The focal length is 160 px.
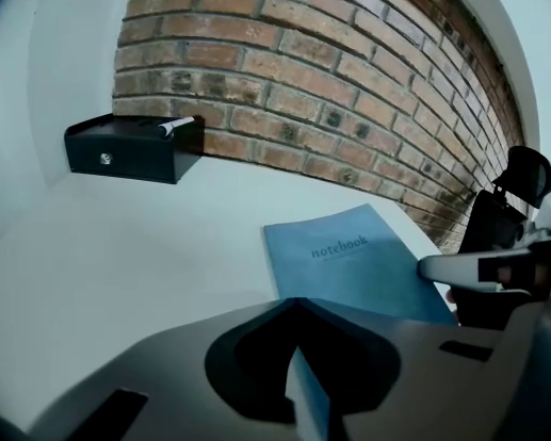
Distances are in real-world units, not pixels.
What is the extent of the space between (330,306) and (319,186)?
30.2 cm

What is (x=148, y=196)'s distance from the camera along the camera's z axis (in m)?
0.194

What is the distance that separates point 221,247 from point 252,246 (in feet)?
0.107

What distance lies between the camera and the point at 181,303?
112 mm

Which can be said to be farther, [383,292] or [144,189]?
[144,189]

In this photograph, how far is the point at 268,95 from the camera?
27.1 cm

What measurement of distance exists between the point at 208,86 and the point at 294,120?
0.187 metres

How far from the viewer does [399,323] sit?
5.4 cm

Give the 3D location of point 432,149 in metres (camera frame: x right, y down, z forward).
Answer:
(0.469, -0.220, 0.333)

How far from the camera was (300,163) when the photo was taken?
364 mm

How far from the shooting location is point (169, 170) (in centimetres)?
21.3

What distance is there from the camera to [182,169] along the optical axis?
0.802ft

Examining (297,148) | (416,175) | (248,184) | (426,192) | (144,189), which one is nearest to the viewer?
(144,189)

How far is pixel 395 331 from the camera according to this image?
0.049 metres

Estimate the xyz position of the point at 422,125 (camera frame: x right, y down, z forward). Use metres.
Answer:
(0.391, -0.263, 0.293)

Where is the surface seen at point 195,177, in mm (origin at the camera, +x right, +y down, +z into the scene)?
(-136, -73, 258)

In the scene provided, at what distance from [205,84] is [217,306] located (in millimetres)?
366

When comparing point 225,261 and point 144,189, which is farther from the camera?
point 144,189

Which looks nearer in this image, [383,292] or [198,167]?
[383,292]

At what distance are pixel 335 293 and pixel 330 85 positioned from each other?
369 millimetres

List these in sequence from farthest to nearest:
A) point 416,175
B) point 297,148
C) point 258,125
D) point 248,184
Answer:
point 416,175 > point 297,148 > point 258,125 > point 248,184

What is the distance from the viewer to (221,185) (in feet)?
0.838

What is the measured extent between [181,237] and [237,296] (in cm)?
8.8
